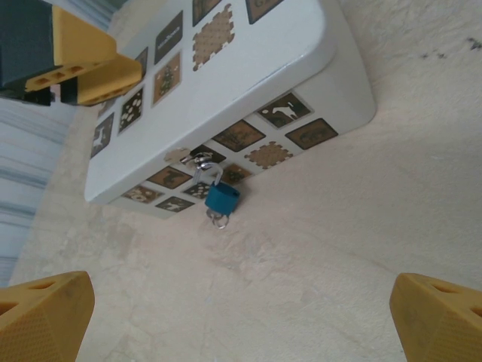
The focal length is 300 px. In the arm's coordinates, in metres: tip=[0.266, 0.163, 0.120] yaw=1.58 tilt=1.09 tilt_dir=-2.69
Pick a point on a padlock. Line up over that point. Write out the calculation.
Padlock: at (222, 197)
Where the gripper would land: (362, 304)
Error right in the picture ≈ -0.088 m
Error up in the picture ≈ 0.081 m
Picture right, in the arm's axes = (cos(yaw), sin(yaw)) = (cos(1.58), sin(1.58)) = (-0.009, 1.000)
Picture up, in the arm's axes = (-sin(yaw), cos(yaw)) = (-1.000, -0.009)
Move = error right × picture right + error up × picture up = -0.088 × (-0.009, 1.000) + 0.081 × (-1.000, -0.009) = (-0.080, -0.089) m
Target = tip + move = (0.266, 0.163) + (-0.080, -0.089) = (0.186, 0.074) m
Length of the move = √((-0.080)² + (-0.089)²) = 0.120 m
Lined up before the move (within 0.02 m)? 0.120 ≥ 0.02, so no
